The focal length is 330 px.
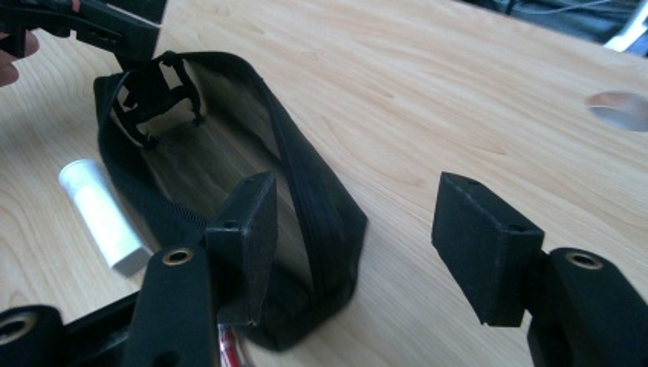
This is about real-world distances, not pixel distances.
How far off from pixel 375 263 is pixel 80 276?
173mm

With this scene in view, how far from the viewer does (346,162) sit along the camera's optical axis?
0.778 feet

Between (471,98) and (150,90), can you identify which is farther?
(471,98)

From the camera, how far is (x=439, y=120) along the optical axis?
259mm

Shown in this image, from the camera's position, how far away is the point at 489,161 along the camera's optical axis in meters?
0.229

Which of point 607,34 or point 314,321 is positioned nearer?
point 314,321

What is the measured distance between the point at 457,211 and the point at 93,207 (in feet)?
0.675

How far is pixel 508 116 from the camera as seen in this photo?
0.843 feet

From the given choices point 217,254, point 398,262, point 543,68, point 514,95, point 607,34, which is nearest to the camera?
point 217,254

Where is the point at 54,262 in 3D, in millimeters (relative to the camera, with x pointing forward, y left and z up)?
(201, 164, -48)

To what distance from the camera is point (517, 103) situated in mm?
266

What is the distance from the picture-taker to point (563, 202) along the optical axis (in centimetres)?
20.4

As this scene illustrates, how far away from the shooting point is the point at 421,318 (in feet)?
0.548

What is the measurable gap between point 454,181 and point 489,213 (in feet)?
0.062

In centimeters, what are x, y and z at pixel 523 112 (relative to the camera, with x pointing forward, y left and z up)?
(25.9, -15.7, 5.5)

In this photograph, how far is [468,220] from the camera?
83mm

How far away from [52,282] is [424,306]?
211 mm
